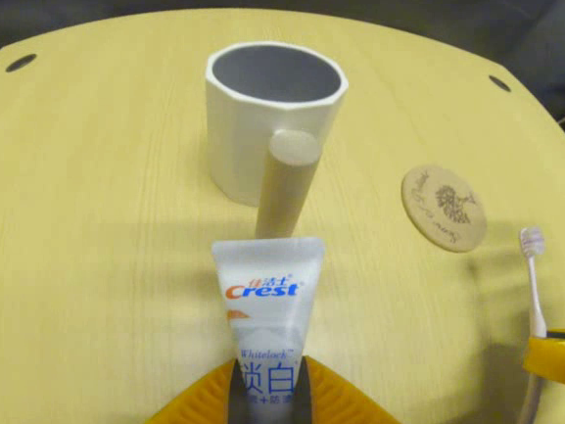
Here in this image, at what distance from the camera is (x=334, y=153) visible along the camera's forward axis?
0.274m

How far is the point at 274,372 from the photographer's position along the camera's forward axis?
0.373 ft

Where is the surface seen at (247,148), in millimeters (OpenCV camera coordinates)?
(-21, -43, 181)

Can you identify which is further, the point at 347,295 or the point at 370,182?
the point at 370,182

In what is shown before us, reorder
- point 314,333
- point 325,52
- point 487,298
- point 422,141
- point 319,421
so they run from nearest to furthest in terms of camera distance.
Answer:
point 319,421 → point 314,333 → point 487,298 → point 422,141 → point 325,52

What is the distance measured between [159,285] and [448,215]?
9.65 inches

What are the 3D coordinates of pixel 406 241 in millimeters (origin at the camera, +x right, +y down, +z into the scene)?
(100, 25, 235)

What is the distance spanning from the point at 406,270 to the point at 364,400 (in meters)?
0.143

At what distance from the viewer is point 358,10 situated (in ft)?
1.682

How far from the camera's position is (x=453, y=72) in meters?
0.448

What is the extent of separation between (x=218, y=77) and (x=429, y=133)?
249mm

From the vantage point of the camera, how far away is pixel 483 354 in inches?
7.40

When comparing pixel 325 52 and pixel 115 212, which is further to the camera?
pixel 325 52

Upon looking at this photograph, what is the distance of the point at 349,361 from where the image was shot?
17.7cm

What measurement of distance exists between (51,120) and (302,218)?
29.0cm

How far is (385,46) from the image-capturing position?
0.446 metres

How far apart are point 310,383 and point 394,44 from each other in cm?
58.6

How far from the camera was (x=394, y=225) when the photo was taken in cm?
24.1

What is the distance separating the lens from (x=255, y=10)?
1.538 feet

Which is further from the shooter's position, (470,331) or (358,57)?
(358,57)

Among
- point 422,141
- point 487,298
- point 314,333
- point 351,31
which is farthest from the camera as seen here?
point 351,31

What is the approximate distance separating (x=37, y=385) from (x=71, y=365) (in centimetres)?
3.9

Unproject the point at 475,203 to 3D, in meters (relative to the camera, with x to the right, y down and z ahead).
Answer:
(0.192, -0.014, 0.267)
